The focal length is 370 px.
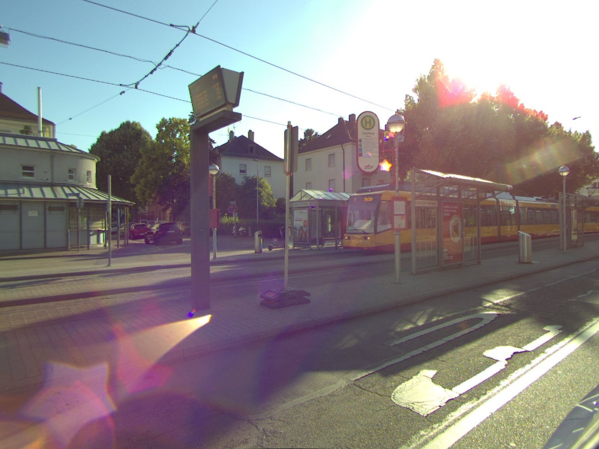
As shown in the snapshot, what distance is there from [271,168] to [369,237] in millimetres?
42433

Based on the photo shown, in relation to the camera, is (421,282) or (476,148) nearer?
(421,282)

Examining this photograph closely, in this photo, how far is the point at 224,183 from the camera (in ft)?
158

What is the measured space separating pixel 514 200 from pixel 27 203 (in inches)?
1171

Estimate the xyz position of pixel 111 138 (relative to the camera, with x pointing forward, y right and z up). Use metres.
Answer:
(62.09, -31.96, 14.00)

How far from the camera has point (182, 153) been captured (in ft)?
142

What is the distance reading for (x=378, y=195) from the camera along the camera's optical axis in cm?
1725

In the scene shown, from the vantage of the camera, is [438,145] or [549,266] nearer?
[549,266]

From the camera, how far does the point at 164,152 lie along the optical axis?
44175mm

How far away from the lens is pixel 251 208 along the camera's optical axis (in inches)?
1917

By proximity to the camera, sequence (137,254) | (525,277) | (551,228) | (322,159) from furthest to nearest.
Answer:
(322,159), (551,228), (137,254), (525,277)

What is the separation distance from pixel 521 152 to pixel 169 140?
1479 inches

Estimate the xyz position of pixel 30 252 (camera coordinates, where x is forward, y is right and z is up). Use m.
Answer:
(17.91, -13.18, -1.31)

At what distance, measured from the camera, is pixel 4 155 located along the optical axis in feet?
63.0

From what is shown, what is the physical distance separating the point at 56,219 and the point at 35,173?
320 centimetres

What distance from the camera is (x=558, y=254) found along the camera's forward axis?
15.3 metres

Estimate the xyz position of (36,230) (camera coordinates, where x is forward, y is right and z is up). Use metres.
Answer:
(18.62, -13.40, -0.31)

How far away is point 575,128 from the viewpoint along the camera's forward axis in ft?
137

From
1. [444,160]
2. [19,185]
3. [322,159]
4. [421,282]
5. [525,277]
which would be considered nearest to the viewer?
[421,282]

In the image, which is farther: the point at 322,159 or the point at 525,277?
the point at 322,159

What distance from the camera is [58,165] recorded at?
68.3ft

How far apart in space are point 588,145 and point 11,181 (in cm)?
5881

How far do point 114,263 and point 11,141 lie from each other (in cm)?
1206
